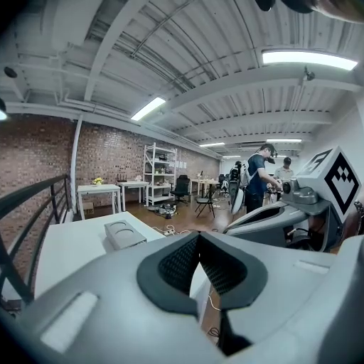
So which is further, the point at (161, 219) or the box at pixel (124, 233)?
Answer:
I'd go with the point at (161, 219).
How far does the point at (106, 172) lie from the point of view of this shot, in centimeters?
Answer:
The camera is 259.0 cm from the point at (106, 172).
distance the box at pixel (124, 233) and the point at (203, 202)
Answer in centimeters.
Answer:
It's about 216.1 cm.
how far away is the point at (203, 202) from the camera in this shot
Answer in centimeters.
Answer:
Looks like 241.9 cm.
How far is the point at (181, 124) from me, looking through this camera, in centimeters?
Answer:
Around 347.4 cm.
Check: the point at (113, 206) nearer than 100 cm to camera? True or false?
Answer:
False.
